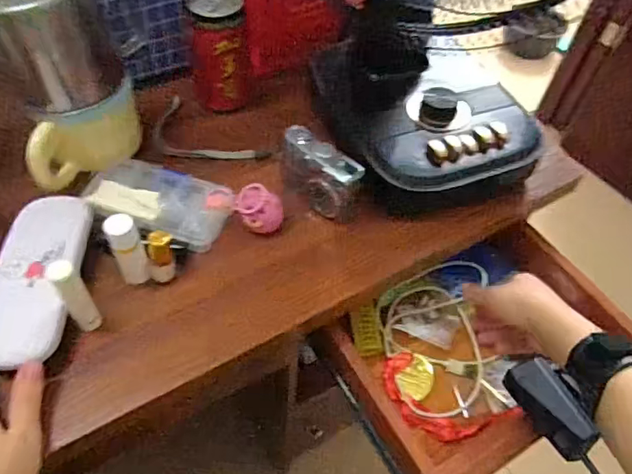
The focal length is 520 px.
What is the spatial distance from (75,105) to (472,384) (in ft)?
1.548

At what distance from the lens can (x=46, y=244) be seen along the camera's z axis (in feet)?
1.375

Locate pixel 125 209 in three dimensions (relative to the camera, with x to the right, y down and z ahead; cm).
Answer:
(-17.2, -2.5, 46.7)

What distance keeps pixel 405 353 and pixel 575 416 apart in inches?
8.18

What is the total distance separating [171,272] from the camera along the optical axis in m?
0.451

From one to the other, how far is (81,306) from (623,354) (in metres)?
0.409

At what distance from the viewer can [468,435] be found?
503mm

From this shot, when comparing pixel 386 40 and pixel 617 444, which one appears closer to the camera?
pixel 617 444

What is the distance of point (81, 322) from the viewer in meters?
0.410

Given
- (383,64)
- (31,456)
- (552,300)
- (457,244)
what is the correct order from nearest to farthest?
(31,456) → (552,300) → (457,244) → (383,64)

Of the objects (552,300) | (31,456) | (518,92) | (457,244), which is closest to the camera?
(31,456)

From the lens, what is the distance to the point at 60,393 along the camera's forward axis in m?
0.387

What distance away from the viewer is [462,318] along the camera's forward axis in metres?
0.561

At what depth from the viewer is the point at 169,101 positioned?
0.577 m

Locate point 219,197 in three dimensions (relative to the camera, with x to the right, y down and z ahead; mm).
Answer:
(-90, -37, 480)

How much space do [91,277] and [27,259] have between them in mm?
51

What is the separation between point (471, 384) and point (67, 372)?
38.3 centimetres

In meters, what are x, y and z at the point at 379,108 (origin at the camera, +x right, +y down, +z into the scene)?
(0.070, -0.143, 0.575)

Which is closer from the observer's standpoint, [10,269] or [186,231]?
[10,269]

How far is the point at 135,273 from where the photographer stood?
438mm

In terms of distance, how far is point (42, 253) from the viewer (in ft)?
1.354

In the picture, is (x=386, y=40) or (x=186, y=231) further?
(x=386, y=40)

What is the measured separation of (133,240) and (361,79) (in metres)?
0.310
